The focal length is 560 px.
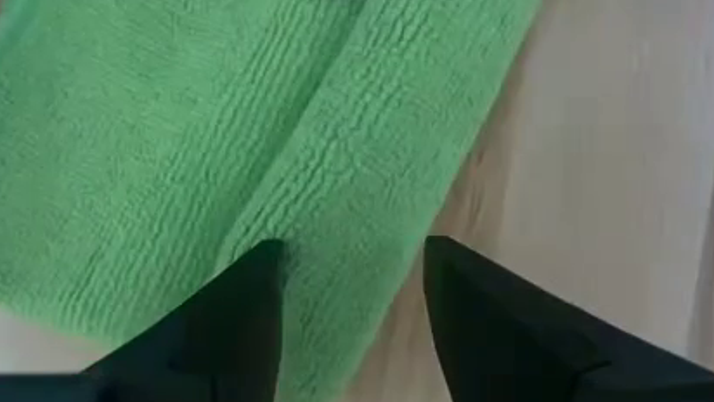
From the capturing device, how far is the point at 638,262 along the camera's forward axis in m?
0.131

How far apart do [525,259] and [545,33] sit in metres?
0.051

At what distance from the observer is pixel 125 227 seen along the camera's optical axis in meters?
0.122

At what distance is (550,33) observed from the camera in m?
0.130

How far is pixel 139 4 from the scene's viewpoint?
123 mm

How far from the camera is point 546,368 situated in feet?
0.216

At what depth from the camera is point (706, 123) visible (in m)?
0.129

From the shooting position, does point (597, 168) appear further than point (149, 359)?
Yes

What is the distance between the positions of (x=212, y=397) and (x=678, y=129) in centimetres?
11.7

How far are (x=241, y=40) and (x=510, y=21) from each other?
5.6cm

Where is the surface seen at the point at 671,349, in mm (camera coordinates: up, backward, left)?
(-32, -132, -68)

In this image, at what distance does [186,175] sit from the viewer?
12.1 centimetres

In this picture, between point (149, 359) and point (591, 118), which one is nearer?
point (149, 359)

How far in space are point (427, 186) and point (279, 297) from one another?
0.124 feet

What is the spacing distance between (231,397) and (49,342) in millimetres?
101

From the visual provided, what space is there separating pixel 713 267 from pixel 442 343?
0.233 feet

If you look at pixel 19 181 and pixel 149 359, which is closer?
pixel 149 359

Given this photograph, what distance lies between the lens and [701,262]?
0.429 feet

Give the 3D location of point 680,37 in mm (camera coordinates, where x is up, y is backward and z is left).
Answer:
(36, -128, -70)

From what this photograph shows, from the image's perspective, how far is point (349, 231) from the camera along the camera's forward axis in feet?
0.368

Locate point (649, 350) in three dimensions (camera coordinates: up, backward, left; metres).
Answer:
(-0.017, -0.067, -0.032)
